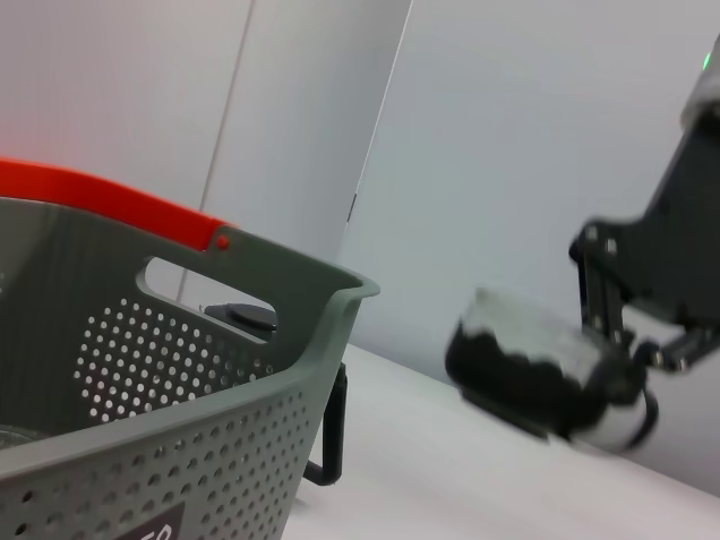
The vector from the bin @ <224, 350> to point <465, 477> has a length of 32 centimetres.
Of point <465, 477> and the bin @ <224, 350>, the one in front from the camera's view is the bin @ <224, 350>.
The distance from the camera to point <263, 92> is 69 centimetres.
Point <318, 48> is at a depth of 76 centimetres.
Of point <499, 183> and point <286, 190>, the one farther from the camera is point <499, 183>.
